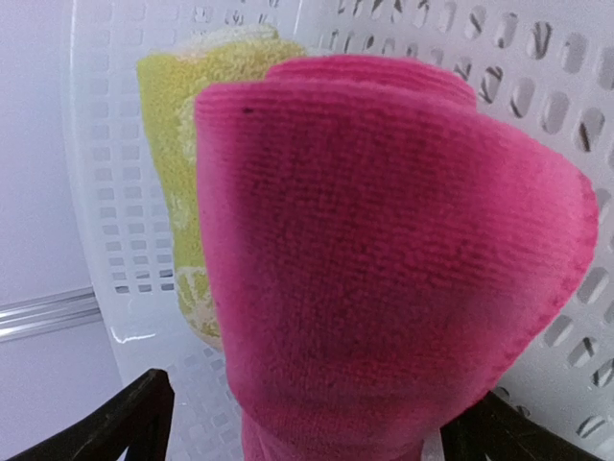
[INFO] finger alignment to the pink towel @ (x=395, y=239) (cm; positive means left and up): (-1, 6)
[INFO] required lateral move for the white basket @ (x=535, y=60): right
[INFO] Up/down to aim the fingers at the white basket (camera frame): up
